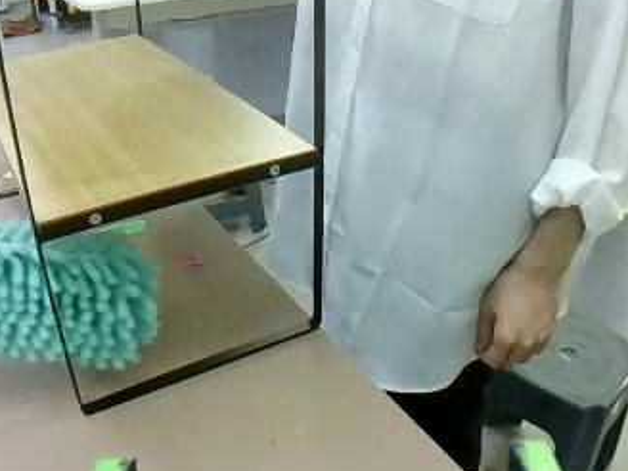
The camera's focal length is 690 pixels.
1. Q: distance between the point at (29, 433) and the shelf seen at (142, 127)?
25.1 centimetres
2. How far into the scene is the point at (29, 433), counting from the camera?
46.2 centimetres
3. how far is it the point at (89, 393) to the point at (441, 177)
34.7 centimetres
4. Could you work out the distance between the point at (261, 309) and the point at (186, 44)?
397.3 centimetres
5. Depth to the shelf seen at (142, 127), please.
52.9 centimetres
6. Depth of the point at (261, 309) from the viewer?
59.6 centimetres
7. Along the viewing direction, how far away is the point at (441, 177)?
60.0 centimetres
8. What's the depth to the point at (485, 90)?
54.9 centimetres
